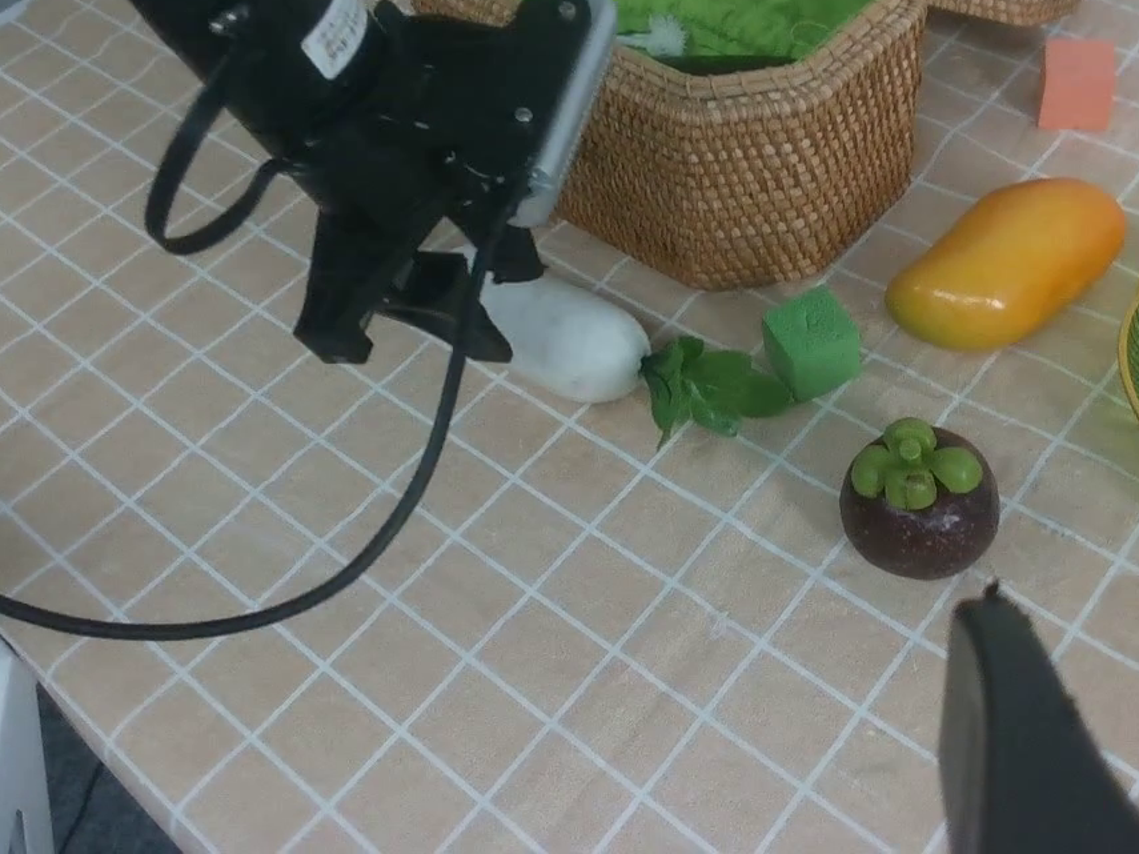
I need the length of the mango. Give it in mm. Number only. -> 110
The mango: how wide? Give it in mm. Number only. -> 64
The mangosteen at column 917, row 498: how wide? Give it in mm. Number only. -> 63
